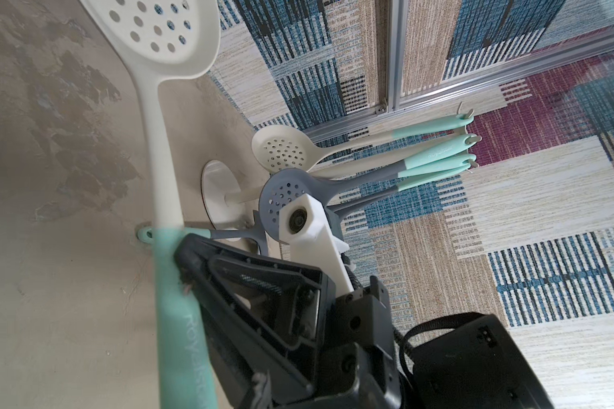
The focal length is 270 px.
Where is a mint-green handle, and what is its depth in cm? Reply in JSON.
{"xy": [452, 162], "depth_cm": 38.0}
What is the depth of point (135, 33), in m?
0.17
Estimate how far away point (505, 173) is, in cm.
64.9
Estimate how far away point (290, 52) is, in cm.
55.9
